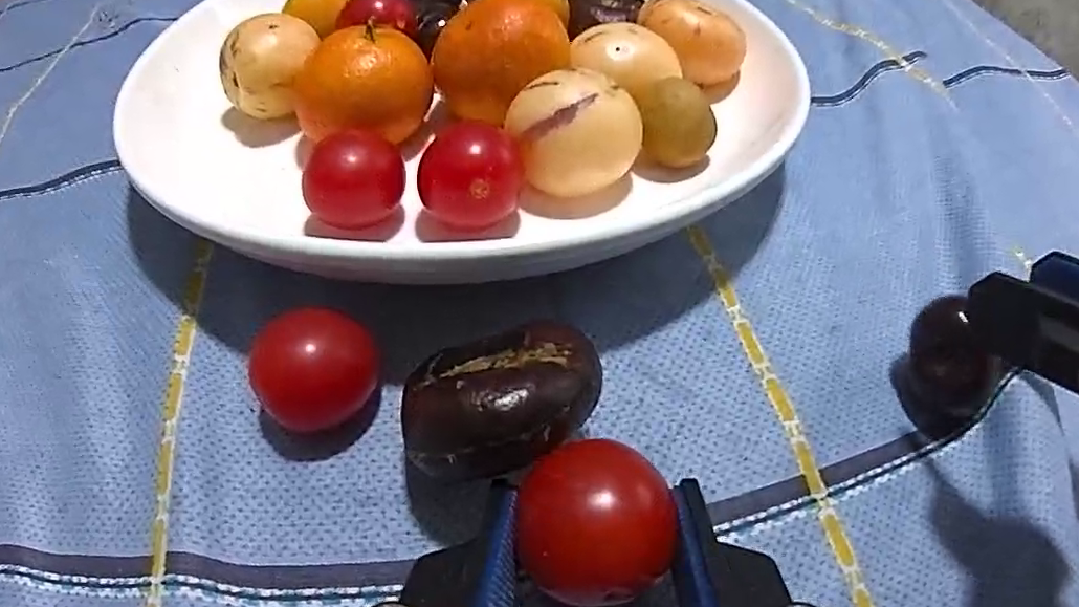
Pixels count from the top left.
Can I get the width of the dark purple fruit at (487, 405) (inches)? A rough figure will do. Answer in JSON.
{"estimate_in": 1}

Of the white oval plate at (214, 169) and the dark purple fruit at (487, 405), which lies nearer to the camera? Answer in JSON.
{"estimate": "dark purple fruit"}

